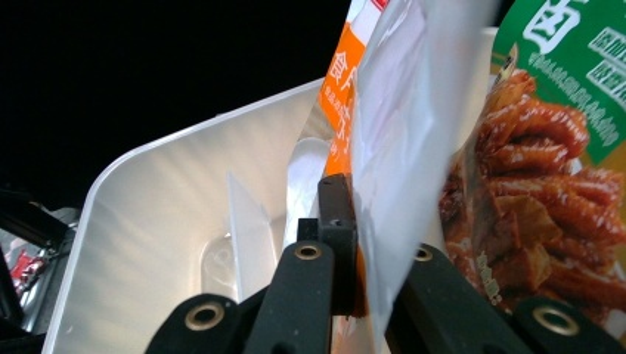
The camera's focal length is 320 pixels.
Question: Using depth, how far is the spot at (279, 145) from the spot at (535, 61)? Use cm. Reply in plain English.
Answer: Measured in 3D, the distance from the spot at (279, 145) to the spot at (535, 61) is 13.5 cm.

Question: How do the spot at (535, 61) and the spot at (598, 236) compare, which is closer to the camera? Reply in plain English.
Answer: Between the spot at (535, 61) and the spot at (598, 236), the one closer to the camera is the spot at (598, 236).

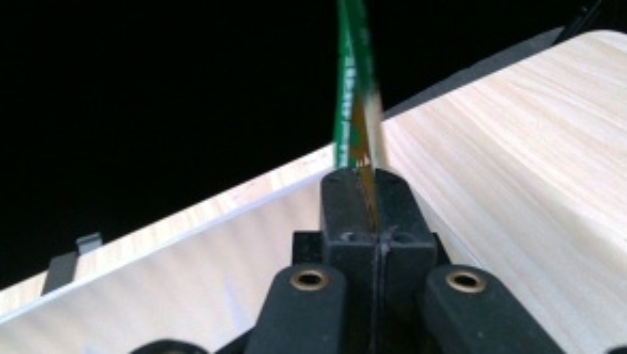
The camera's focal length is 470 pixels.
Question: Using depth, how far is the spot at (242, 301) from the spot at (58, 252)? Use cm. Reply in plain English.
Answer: Measured in 3D, the distance from the spot at (242, 301) to the spot at (58, 252) is 82.3 cm.

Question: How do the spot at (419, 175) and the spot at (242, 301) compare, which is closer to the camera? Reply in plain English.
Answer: Between the spot at (419, 175) and the spot at (242, 301), the one closer to the camera is the spot at (242, 301).

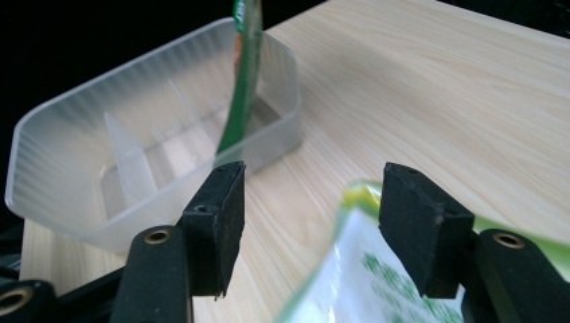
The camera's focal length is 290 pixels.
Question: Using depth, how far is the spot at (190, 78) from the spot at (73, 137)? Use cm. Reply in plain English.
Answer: Measured in 3D, the distance from the spot at (190, 78) to the spot at (73, 137) is 13.5 cm.

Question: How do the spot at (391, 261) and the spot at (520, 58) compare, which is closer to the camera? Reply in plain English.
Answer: Between the spot at (391, 261) and the spot at (520, 58), the one closer to the camera is the spot at (391, 261).

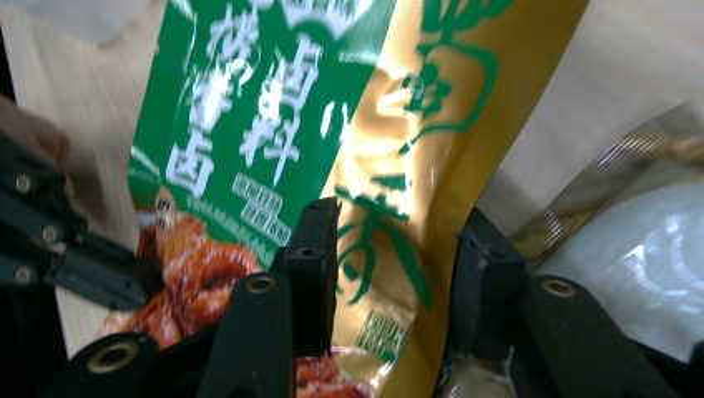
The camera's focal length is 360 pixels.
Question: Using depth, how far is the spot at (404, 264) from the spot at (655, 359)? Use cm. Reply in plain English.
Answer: Measured in 3D, the distance from the spot at (404, 264) to the spot at (655, 359) is 6.0 cm.

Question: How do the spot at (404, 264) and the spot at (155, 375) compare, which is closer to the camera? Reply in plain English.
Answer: Between the spot at (404, 264) and the spot at (155, 375), the one closer to the camera is the spot at (155, 375).

